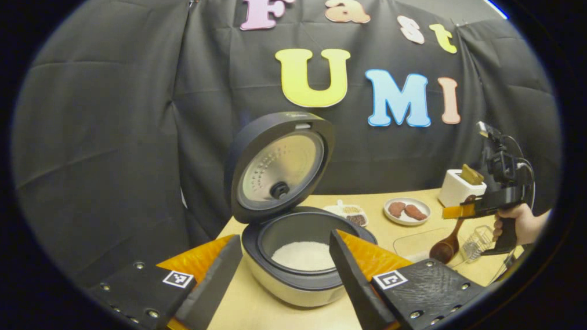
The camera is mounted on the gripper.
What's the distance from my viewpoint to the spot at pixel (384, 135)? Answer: Looking through the camera, the spot at pixel (384, 135) is about 34.1 inches away.
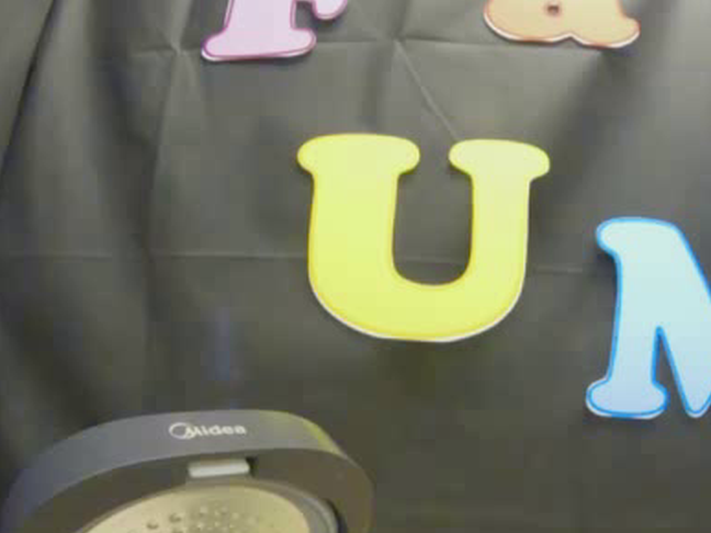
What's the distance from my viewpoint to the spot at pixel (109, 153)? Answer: Looking through the camera, the spot at pixel (109, 153) is about 37.2 inches away.
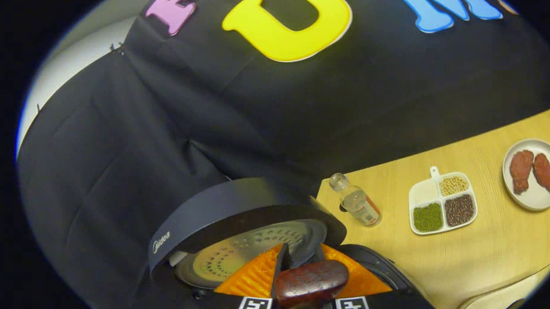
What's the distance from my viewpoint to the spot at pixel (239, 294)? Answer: Looking through the camera, the spot at pixel (239, 294) is about 2.8 inches away.
